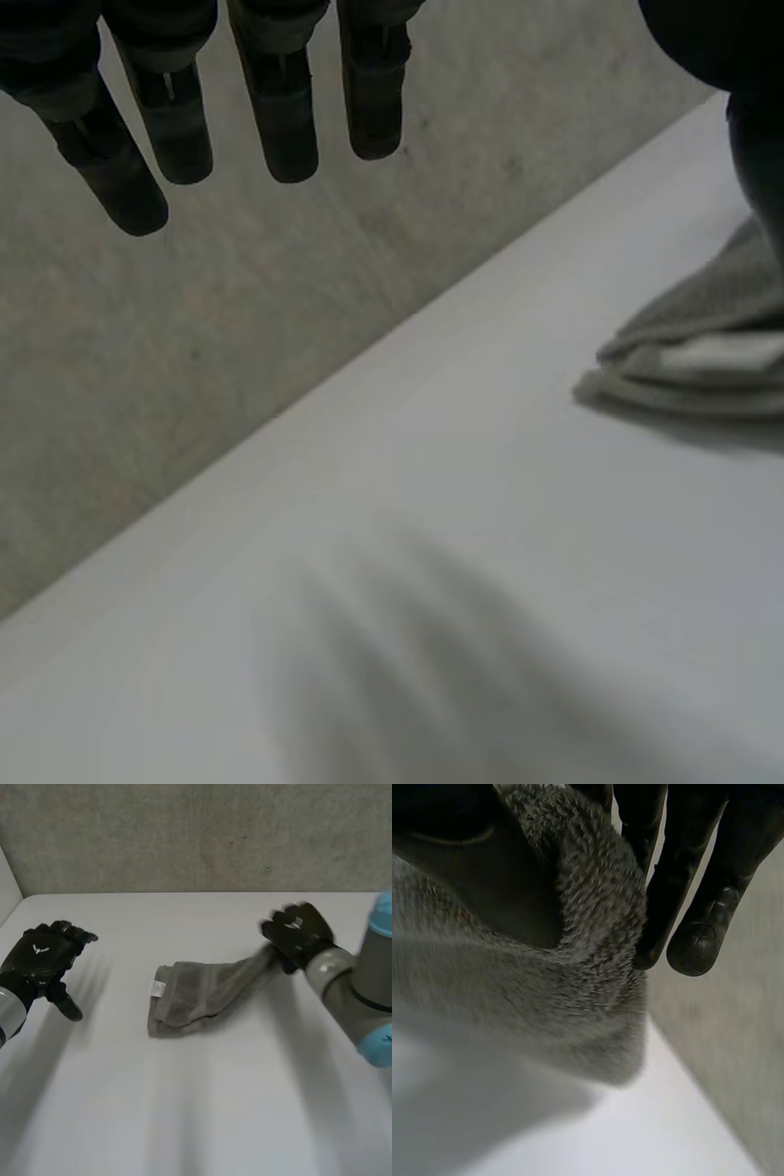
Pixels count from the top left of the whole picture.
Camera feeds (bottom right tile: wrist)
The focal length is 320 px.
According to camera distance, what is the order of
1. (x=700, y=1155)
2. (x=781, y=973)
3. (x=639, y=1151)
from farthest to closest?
1. (x=781, y=973)
2. (x=700, y=1155)
3. (x=639, y=1151)

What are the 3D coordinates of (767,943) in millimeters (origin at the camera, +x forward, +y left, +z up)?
(518, -293, 59)

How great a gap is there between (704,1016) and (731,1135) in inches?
8.01

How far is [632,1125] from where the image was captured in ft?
1.15

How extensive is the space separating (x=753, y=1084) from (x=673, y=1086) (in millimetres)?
154

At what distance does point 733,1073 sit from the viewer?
1.801 feet

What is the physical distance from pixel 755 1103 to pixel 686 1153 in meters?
0.21

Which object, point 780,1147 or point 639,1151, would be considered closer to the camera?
point 639,1151

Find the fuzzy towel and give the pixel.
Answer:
(495, 997)

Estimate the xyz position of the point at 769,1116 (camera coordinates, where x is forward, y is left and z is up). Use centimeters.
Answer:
(52.4, -29.9, -22.5)

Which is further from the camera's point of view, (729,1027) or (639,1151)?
(729,1027)

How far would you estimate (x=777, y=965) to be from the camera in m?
0.51

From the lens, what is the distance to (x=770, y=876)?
51.3 centimetres

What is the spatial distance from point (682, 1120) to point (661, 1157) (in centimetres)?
10.1

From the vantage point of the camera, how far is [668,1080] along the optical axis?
0.49 m

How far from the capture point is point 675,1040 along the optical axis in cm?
59.3

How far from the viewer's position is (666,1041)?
0.60 metres

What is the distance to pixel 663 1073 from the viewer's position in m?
0.50
